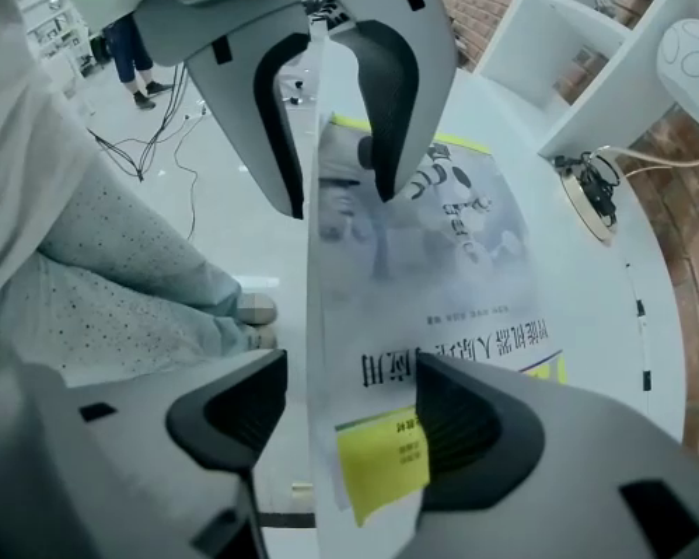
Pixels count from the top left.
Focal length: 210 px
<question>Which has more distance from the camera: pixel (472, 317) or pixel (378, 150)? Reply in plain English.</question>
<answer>From the camera's viewpoint, the farther of pixel (378, 150) and pixel (472, 317) is pixel (472, 317).</answer>
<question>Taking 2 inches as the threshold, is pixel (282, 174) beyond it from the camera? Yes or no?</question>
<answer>Yes</answer>
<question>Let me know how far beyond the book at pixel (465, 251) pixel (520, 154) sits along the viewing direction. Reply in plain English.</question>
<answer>The range offset of pixel (520, 154) beyond the book at pixel (465, 251) is 3.8 inches.</answer>
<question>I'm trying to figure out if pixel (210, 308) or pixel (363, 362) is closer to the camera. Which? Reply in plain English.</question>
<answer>In this photo, of pixel (210, 308) and pixel (363, 362), the one closer to the camera is pixel (363, 362).</answer>
